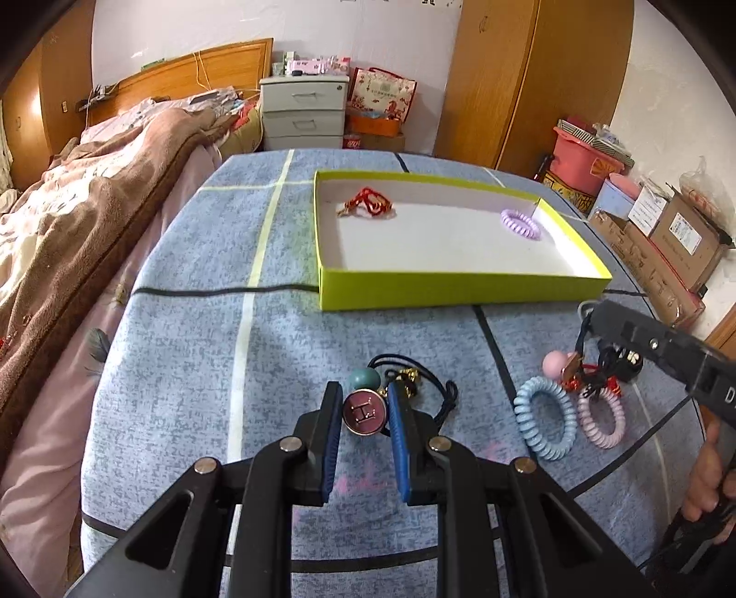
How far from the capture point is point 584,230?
12.91 inches

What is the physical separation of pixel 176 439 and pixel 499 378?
0.19m

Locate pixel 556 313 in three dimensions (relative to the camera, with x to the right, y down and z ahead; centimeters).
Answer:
(16.4, -0.3, 20.0)

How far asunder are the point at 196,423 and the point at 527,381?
0.19 m

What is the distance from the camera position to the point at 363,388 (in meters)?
0.13

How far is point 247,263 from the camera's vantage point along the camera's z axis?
0.20m

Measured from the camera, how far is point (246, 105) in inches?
39.94

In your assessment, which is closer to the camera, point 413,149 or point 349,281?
point 349,281

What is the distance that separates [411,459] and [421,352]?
9.5 centimetres

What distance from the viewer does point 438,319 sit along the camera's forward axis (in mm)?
182

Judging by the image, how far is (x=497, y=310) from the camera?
193mm

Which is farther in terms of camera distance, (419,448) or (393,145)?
(393,145)

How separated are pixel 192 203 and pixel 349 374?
25.3 centimetres

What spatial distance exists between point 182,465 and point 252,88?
1.72 m

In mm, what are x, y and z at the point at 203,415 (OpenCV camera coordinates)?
(-83, 51, 123)

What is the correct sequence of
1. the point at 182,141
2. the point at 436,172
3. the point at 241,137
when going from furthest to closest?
1. the point at 241,137
2. the point at 182,141
3. the point at 436,172

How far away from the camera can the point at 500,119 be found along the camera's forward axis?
83.0 cm

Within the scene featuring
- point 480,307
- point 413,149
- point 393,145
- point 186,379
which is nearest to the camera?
point 186,379

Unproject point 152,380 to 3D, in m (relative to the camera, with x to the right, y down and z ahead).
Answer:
(-0.122, 0.037, 0.127)

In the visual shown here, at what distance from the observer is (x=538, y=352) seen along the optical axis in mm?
172

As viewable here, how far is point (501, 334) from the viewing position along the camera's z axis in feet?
0.59

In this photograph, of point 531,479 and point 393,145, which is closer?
point 531,479

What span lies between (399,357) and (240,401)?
0.09 metres
